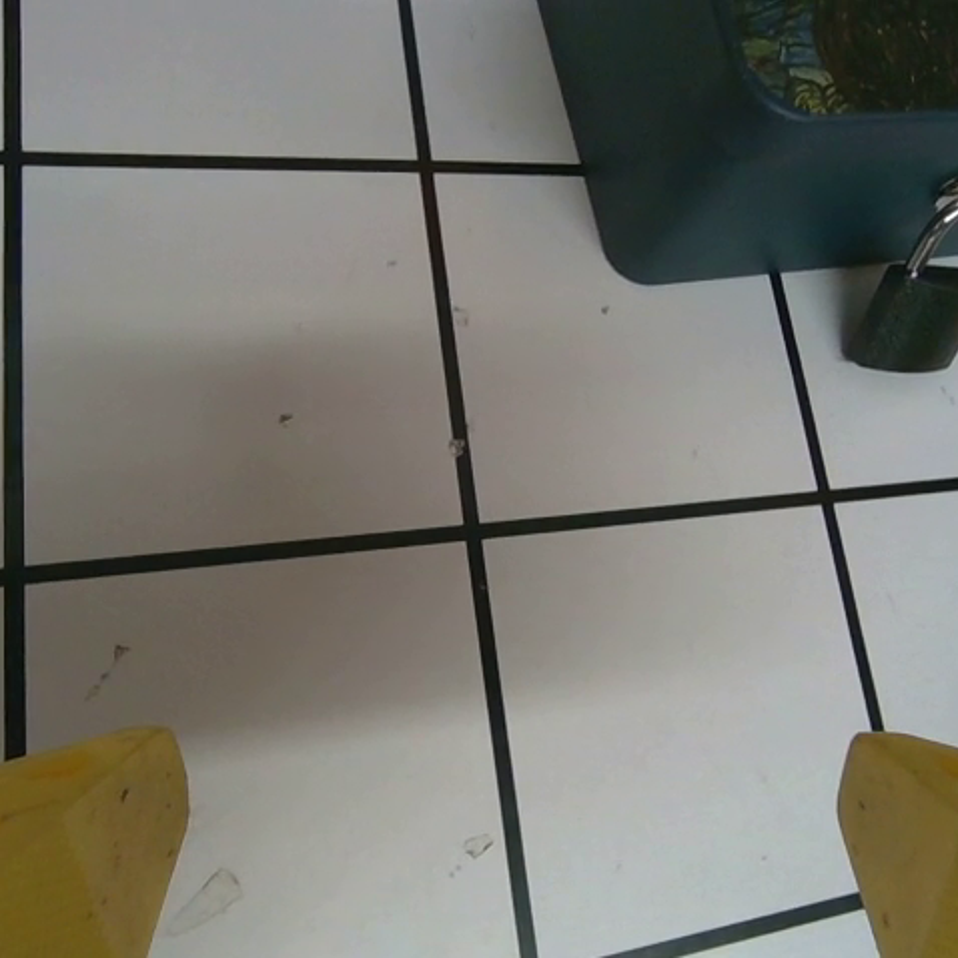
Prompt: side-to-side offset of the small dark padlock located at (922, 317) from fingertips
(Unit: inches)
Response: Right by 4.4 in

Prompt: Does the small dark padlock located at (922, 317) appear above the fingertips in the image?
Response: Yes

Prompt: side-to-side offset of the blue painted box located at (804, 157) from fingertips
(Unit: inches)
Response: Right by 2.4 in

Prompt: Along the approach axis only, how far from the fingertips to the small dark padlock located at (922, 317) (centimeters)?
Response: 14.3 cm

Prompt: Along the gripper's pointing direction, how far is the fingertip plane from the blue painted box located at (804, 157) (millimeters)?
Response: 110 mm

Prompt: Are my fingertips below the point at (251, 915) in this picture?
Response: No

